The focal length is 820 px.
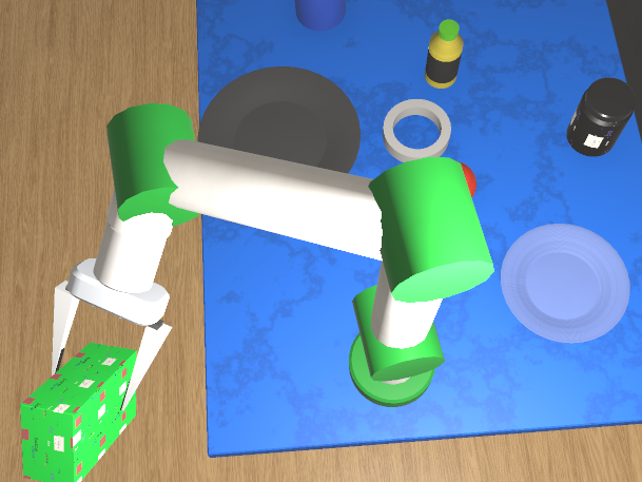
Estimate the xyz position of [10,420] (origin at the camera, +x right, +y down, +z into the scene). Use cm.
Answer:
(-68.2, 39.3, 178.9)

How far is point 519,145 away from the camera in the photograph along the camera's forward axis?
130.8 centimetres

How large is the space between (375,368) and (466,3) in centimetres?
73.2

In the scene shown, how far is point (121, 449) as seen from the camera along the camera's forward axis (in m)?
1.757

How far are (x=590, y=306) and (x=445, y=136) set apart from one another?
0.337 meters

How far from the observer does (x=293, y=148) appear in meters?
1.314

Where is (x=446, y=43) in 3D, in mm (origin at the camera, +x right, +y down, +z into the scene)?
(190, -299, 1259)

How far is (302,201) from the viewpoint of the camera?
2.482 feet

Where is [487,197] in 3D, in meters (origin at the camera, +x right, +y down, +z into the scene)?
(0.256, -0.067, 1.274)

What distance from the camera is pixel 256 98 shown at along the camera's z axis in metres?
1.348

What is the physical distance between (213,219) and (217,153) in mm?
466

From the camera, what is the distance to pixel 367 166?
1302 mm

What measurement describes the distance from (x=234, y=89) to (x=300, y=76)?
110 millimetres

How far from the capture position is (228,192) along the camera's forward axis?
2.599 ft

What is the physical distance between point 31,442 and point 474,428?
584 mm

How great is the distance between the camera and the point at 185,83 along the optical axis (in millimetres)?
2112

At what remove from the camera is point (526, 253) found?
1.224 meters

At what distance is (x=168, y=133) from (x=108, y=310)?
0.211 metres
